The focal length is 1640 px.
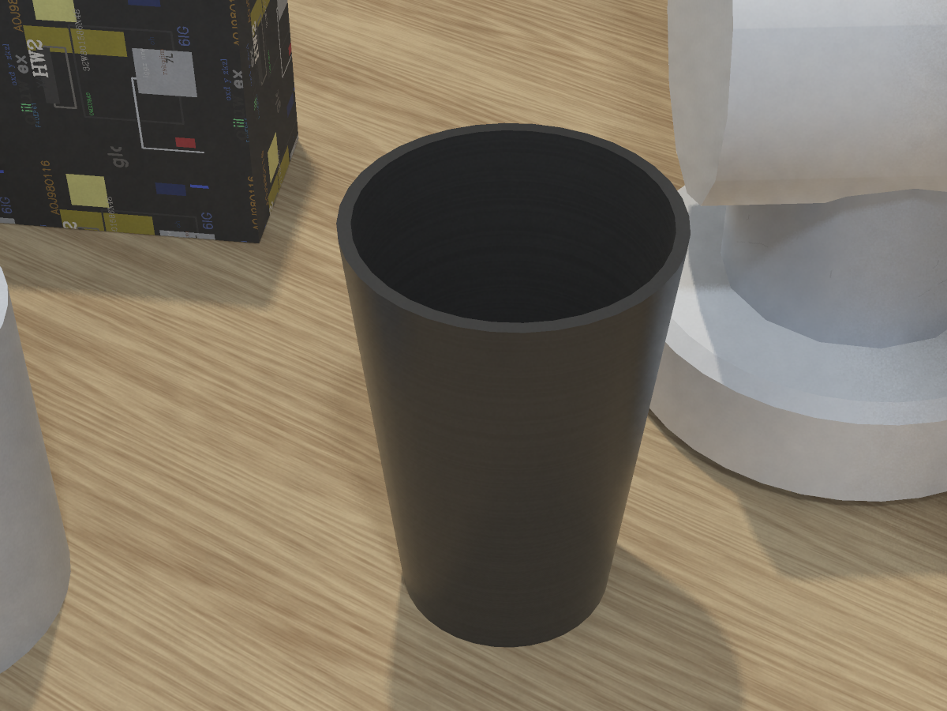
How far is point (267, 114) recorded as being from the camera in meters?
0.510

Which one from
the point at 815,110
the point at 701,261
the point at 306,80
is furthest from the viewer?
the point at 306,80

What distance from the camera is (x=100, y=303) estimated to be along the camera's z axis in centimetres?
49.3

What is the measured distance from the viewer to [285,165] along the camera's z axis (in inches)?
21.35

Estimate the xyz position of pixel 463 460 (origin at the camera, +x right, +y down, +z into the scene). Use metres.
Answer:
(-0.002, 0.022, 0.346)

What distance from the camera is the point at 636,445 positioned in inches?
14.40

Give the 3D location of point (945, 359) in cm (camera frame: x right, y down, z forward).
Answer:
(12.1, 0.1, 42.1)

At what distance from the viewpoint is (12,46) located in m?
0.479

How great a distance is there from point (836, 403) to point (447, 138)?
0.399ft

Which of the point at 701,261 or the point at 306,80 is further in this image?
the point at 306,80

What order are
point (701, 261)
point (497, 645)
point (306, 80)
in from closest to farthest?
point (497, 645)
point (701, 261)
point (306, 80)

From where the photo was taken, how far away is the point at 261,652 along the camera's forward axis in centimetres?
39.3

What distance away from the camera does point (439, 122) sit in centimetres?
56.9

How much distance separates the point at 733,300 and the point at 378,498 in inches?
4.25

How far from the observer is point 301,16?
0.625 meters

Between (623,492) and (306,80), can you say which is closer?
(623,492)

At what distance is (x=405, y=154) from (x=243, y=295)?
0.483ft

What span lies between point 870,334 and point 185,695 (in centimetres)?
19.3

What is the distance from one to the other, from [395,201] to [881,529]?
15.7 centimetres

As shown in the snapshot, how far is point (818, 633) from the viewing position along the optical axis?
1.303ft

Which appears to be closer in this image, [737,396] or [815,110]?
[815,110]

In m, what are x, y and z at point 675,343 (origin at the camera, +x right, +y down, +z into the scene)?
(0.053, -0.003, 0.430)

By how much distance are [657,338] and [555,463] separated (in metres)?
0.034
